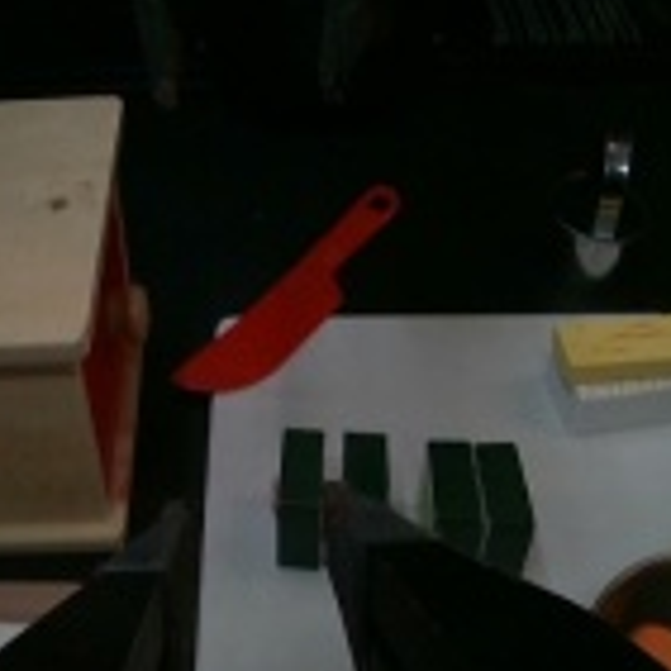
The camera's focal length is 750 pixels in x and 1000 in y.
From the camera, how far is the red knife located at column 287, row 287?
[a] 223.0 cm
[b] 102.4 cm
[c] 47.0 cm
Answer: [c]
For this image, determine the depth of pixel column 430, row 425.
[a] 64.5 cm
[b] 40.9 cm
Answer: [b]
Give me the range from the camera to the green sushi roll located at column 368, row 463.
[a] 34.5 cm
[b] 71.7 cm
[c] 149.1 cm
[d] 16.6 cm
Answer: [a]
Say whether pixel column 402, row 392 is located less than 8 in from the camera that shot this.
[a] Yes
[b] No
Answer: [b]
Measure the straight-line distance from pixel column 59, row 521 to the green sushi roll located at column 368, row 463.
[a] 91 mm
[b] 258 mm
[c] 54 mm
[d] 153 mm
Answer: [d]
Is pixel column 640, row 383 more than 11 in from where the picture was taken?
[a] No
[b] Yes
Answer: [b]
